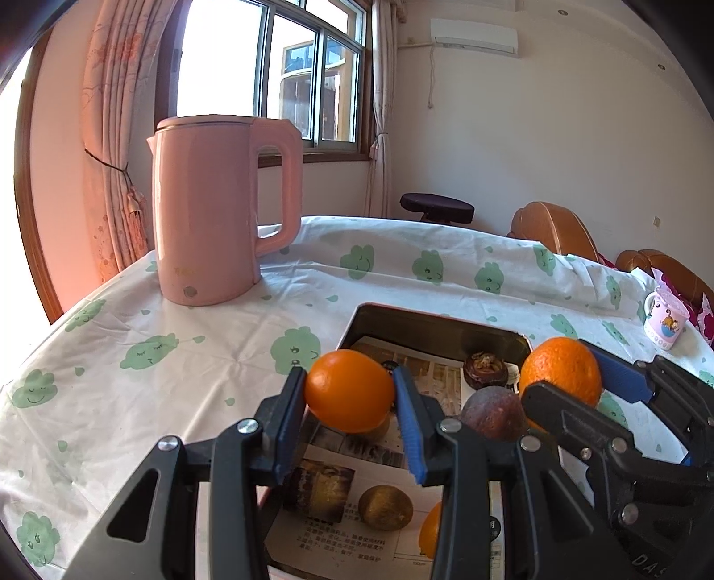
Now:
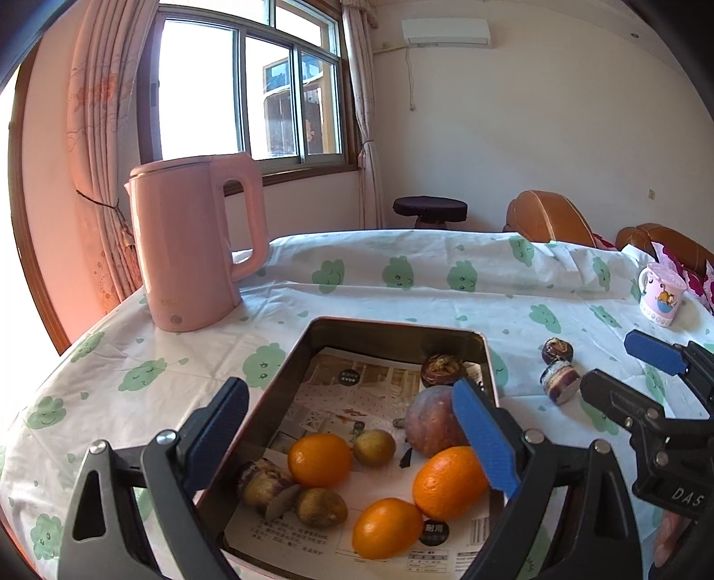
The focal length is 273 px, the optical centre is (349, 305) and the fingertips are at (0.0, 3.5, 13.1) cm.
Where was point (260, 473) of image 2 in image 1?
[316, 472]
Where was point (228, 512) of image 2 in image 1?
[270, 520]
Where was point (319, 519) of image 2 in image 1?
[388, 519]
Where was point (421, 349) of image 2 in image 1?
[461, 345]
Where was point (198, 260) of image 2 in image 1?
[224, 228]
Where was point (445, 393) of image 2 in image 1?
[503, 398]
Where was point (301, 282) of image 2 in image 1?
[329, 264]
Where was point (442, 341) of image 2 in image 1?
[481, 339]
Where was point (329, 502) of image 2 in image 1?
[402, 500]
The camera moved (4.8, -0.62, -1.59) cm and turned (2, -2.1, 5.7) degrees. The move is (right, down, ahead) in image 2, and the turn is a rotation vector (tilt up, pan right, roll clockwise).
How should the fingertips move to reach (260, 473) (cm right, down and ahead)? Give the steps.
Same point in image 1: (316, 472)
Lens distortion: too large to triangulate
Depth by eye ≈ 12.5 cm
Right of the camera ≈ -4.9 cm
Down from the camera ≈ 9.3 cm
Offset = (right, down, depth) - fingertips = (-4.9, 9.3, 12.5) - (0.0, 3.5, 13.1) = (-4.9, 5.8, -0.6) cm
Between the fingers? no
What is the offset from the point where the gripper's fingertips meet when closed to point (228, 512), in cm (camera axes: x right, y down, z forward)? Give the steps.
Same point in image 1: (270, 520)
Lens distortion: too large to triangulate
Depth by eye ≈ 11.8 cm
Right of the camera ≈ -7.3 cm
Down from the camera ≈ 12.6 cm
Offset = (right, down, depth) - fingertips = (-7.3, 12.6, 11.8) - (0.0, 3.5, 13.1) = (-7.3, 9.1, -1.3) cm
Between the fingers? no
